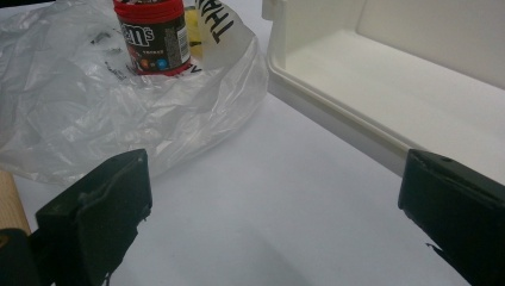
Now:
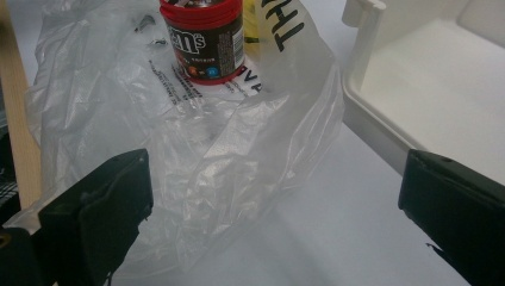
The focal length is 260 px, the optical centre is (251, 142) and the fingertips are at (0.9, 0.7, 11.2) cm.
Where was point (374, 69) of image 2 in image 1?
[296, 61]
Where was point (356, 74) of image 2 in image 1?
[277, 53]
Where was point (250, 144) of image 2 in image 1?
[192, 98]
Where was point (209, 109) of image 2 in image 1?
[158, 83]
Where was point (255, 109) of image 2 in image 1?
[196, 76]
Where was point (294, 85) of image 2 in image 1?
[227, 62]
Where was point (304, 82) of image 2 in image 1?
[234, 59]
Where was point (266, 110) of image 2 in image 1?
[205, 77]
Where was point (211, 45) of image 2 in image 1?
[159, 38]
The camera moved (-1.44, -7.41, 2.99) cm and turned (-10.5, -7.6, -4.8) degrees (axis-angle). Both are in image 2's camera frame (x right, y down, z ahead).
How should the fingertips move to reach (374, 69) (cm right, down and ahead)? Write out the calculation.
Same point in image 1: (296, 61)
Lens distortion: small
With the camera's turn undone = (296, 61) rotated by (10.5, 7.6, 4.8) degrees = (347, 7)
Disparity in y = 7 - 69 = -62 px
Pixels from centre = 7 - 142 = -135 px
Depth = (focal length * move down - pixels from centre * move ahead) / disparity = (260 * (-7.41) - (-135) * 2.99) / (-62) = (-1926.6 - (-403.65)) / (-62) = -1522.95 / (-62) = 24.6 cm
Right of the camera = (x - centre x) * depth / focal length = (374 - 251) * 24.6 / 260 = 11.6 cm
Down from the camera = (y - centre y) * depth / focal length = (69 - 142) * 24.6 / 260 = -6.9 cm
From the fingertips = (right, down, depth) - fingertips = (11.6, -6.9, 24.6) - (0.9, 0.7, 11.2) = (10.7, -7.6, 13.4) cm
Is that point where the fingertips would close? no
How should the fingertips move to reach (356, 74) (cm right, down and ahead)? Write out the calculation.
Same point in image 1: (277, 53)
Lens distortion: small
With the camera's turn undone = (277, 53) rotated by (10.5, 7.6, 4.8) degrees = (327, -3)
Disparity in y = -3 - 74 = -77 px
Pixels from centre = -3 - 142 = -145 px
Depth = (focal length * move down - pixels from centre * move ahead) / disparity = (260 * (-7.41) - (-145) * 2.99) / (-77) = (-1926.6 - (-433.55)) / (-77) = -1493.05 / (-77) = 19.4 cm
Right of the camera = (x - centre x) * depth / focal length = (356 - 251) * 19.4 / 260 = 7.8 cm
Down from the camera = (y - centre y) * depth / focal length = (74 - 142) * 19.4 / 260 = -5.1 cm
From the fingertips = (right, down, depth) - fingertips = (7.8, -5.1, 19.4) - (0.9, 0.7, 11.2) = (6.9, -5.8, 8.2) cm
Is that point where the fingertips would close? no
